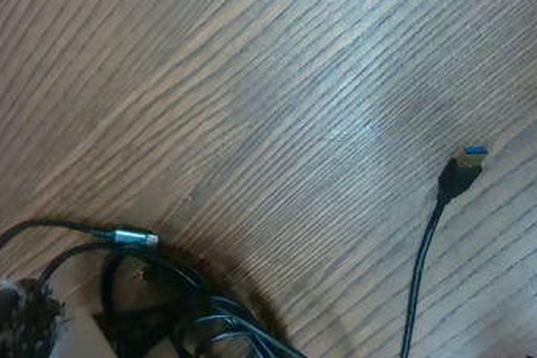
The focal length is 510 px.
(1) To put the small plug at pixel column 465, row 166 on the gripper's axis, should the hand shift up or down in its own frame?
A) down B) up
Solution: A
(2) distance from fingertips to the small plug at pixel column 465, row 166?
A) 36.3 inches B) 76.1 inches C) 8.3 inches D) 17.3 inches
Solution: C
